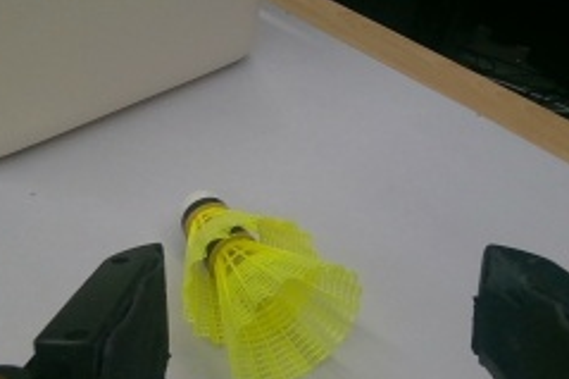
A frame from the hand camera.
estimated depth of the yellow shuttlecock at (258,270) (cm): 21
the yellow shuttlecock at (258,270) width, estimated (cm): 8
